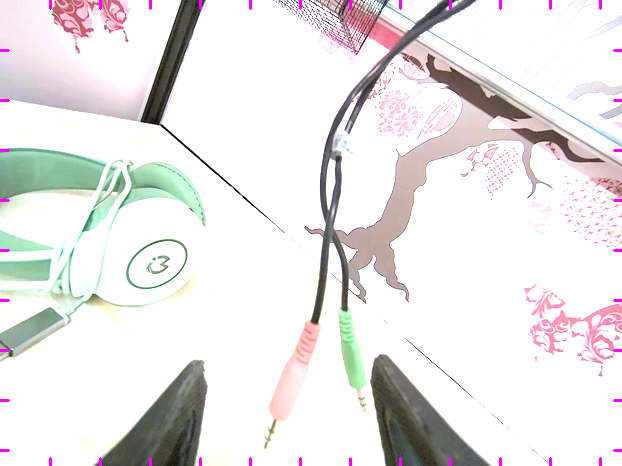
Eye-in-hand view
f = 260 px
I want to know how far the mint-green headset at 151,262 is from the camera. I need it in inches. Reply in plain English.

8.4 inches, roughly.

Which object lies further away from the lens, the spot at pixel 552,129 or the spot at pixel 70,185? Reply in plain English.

The spot at pixel 552,129 is further away.

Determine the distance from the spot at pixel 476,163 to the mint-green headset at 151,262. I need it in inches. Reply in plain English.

Close to 20.6 inches.

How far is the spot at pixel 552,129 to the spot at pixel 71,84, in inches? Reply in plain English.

That's roughly 32.8 inches.

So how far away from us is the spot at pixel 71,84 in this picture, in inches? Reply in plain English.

17.2 inches from the camera.

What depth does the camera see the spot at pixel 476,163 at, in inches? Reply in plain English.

Looks like 19.1 inches.

